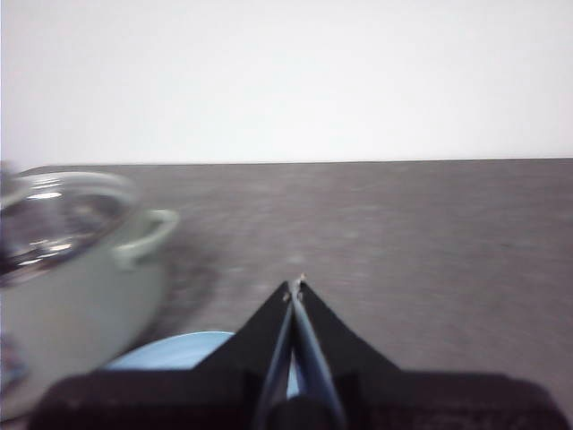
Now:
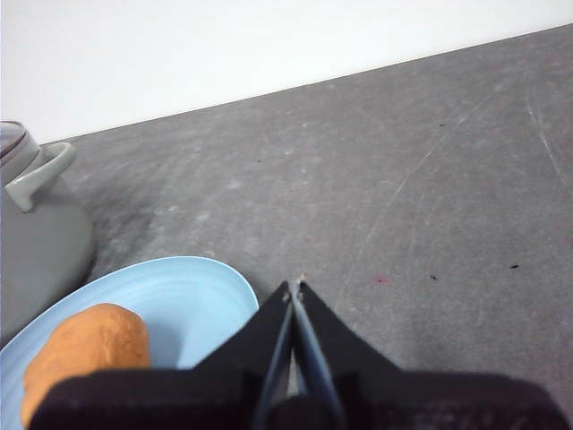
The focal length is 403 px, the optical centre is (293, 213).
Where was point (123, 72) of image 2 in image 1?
[213, 119]
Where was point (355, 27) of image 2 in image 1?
[435, 119]
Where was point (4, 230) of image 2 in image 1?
[103, 287]
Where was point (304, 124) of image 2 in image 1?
[370, 207]
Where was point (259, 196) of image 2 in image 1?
[317, 279]
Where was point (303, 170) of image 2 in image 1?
[363, 261]
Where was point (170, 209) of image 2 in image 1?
[234, 270]
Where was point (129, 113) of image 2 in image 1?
[209, 154]
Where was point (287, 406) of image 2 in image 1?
on the gripper
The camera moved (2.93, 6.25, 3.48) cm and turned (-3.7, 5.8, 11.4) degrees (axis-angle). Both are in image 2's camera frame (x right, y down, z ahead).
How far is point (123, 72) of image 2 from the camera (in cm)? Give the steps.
In image 1: (213, 119)
Lens distortion: small
Without the rotation = (213, 119) rotated by (3.7, -5.8, -11.4) degrees = (147, 111)
Disparity in y = 111 - 72 = 39 px
Pixels from centre = 111 - 213 = -102 px
Depth = (focal length · move down - pixels from centre · move ahead) / disparity = (403 · 6.25 - (-102) · 3.48) / 39 = (2518.75 - (-354.96)) / 39 = 2873.71 / 39 = 73.7 cm
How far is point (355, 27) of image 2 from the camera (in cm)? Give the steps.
In image 1: (435, 119)
Lens distortion: small
Without the rotation = (435, 119) rotated by (3.7, -5.8, -11.4) degrees = (370, 72)
Disparity in y = 72 - 27 = 45 px
Pixels from centre = 72 - 213 = -141 px
Depth = (focal length · move down - pixels from centre · move ahead) / disparity = (403 · 6.25 - (-141) · 3.48) / 45 = (2518.75 - (-490.68)) / 45 = 3009.43 / 45 = 66.9 cm
